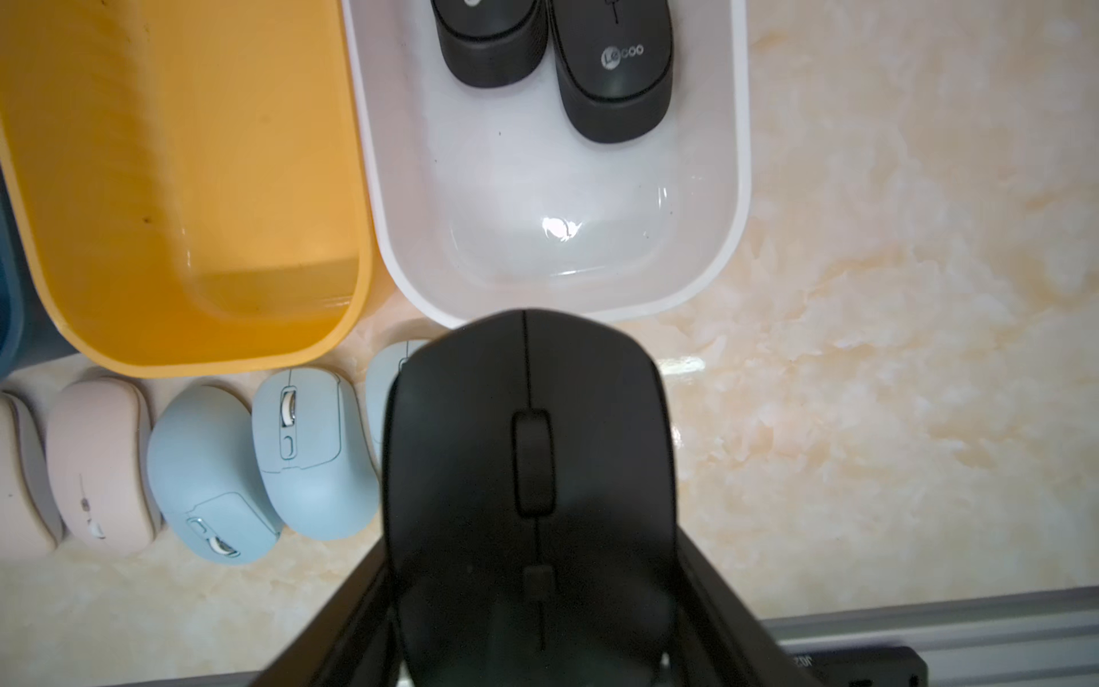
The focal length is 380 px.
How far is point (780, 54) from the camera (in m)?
0.216
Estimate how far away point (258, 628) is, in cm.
27.5
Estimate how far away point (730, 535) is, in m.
0.257
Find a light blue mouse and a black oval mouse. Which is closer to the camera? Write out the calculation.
Light blue mouse: at (204, 476), depth ≈ 22.5 cm
Black oval mouse: at (494, 34), depth ≈ 18.9 cm
Depths: 18.9 < 22.5
Closer to the camera: black oval mouse
